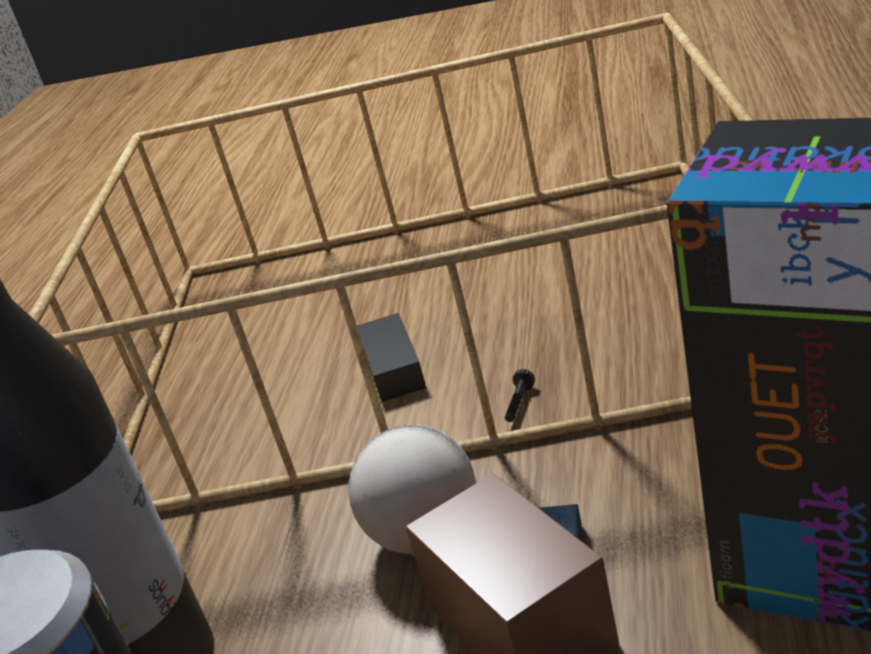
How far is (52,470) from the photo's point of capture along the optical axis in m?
0.381

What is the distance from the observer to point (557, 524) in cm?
41.6

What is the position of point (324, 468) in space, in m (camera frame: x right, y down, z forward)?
(-0.056, 0.071, 0.546)

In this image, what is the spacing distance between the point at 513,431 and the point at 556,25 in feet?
2.207

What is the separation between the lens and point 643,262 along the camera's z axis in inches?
26.07

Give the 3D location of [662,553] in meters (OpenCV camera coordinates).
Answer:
(0.095, 0.095, 0.456)

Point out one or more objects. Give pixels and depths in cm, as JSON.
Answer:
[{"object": "block", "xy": [512, 576], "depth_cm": 39.9}]

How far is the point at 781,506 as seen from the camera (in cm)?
38.5

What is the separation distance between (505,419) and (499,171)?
0.322 m

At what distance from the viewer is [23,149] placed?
1146mm

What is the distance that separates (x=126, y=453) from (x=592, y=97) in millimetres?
606

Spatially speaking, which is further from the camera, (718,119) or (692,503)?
(718,119)

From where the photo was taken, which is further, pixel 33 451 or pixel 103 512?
pixel 103 512

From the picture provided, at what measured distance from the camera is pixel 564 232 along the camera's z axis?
478 mm

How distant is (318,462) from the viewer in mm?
563

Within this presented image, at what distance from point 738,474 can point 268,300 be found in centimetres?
22.1

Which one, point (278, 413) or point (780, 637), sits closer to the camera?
point (780, 637)

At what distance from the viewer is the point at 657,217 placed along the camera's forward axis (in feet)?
1.558
